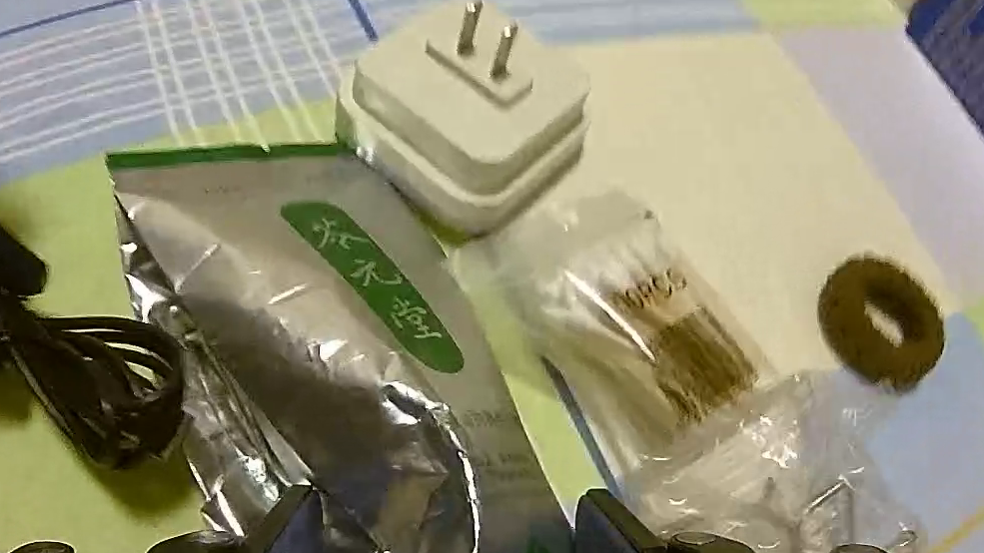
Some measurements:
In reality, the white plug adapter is 6.5 cm wide.
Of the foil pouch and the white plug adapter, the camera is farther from the white plug adapter.
